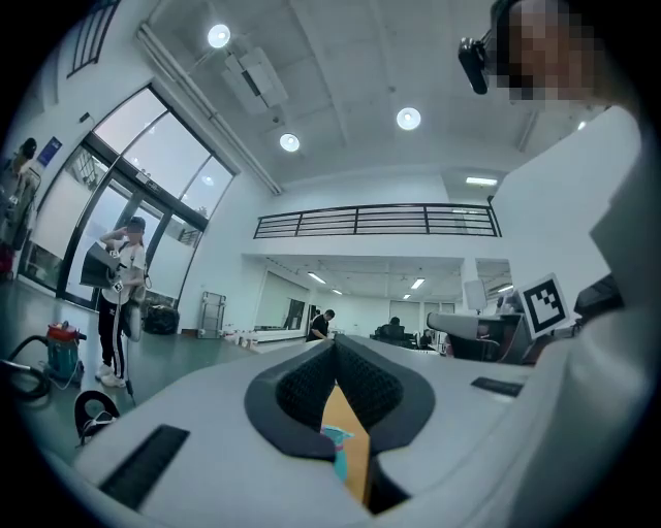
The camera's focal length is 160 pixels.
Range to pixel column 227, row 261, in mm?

About 3511 mm

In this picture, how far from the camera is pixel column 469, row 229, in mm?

About 2575 mm

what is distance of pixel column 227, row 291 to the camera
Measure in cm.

About 348 cm

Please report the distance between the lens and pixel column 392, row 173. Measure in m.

About 3.54 m

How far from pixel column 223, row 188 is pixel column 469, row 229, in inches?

About 232 in

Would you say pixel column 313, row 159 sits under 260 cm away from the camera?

No

